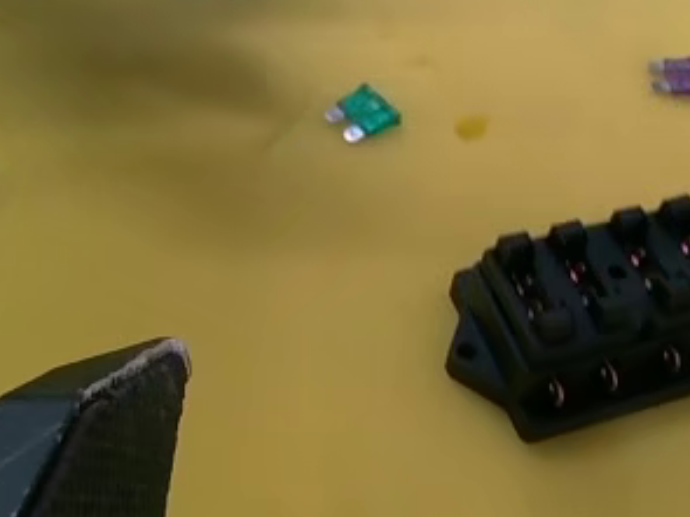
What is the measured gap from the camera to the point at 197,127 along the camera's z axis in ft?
0.923

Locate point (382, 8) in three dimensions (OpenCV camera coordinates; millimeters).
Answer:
(14, -87, 323)

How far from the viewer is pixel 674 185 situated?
270 mm

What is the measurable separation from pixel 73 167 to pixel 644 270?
0.161m

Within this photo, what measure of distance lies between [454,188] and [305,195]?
0.044 m

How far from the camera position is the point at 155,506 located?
0.093m

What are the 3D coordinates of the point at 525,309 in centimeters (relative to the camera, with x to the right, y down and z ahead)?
(4.3, 1.2, 21.6)

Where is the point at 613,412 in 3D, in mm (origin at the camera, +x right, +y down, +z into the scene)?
(66, 38, 218)

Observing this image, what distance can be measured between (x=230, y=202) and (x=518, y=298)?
3.54 inches

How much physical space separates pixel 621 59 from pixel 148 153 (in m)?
0.159

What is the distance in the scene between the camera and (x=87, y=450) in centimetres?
7.4

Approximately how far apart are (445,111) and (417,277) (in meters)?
0.068

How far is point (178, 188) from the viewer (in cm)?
26.6

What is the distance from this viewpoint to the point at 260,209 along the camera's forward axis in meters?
0.262

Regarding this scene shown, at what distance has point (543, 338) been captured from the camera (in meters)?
0.208

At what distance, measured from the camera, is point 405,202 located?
26.6cm

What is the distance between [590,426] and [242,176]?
121 mm

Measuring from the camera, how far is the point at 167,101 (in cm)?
28.8
